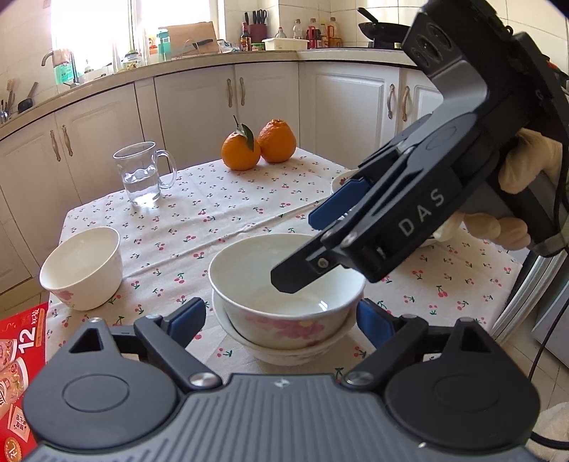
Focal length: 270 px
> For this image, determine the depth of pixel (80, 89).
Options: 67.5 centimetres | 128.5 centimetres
67.5 centimetres
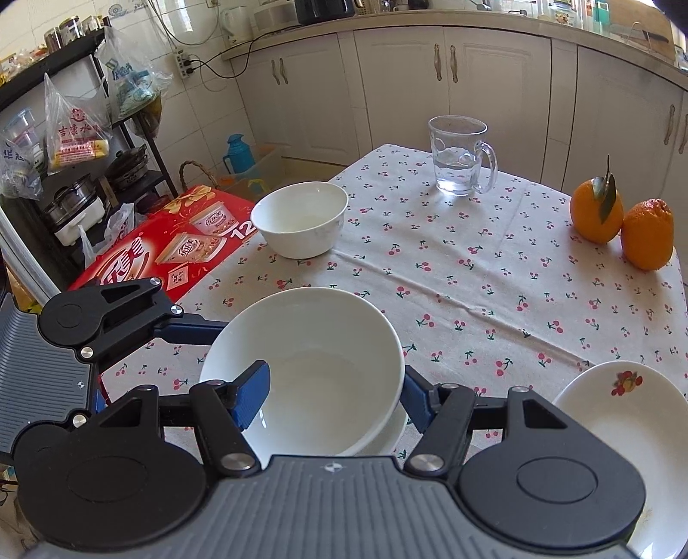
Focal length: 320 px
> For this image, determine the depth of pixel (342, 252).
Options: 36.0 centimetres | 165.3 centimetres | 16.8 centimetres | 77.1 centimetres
36.0 centimetres
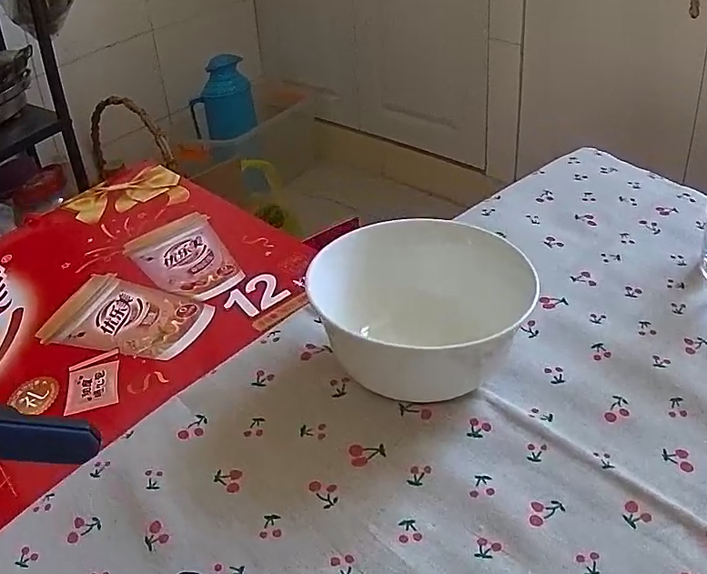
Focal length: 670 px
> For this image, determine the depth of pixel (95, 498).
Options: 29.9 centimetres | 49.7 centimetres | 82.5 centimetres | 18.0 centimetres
29.9 centimetres
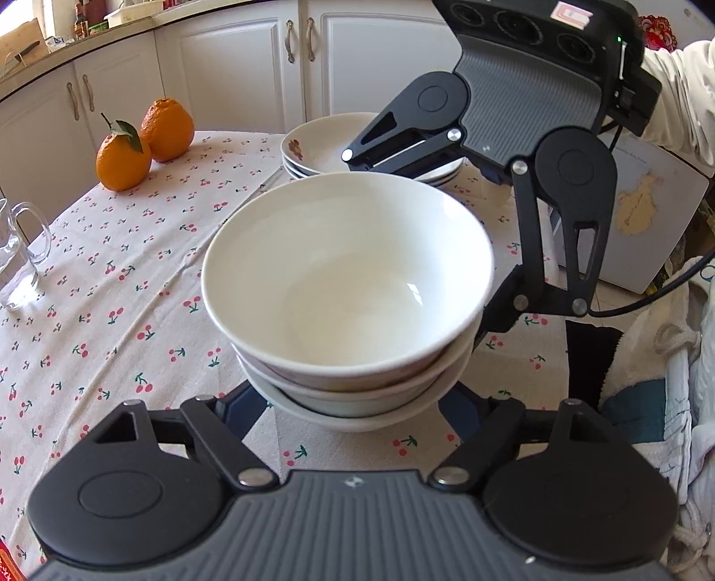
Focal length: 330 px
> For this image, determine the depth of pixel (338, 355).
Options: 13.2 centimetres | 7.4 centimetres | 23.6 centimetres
13.2 centimetres
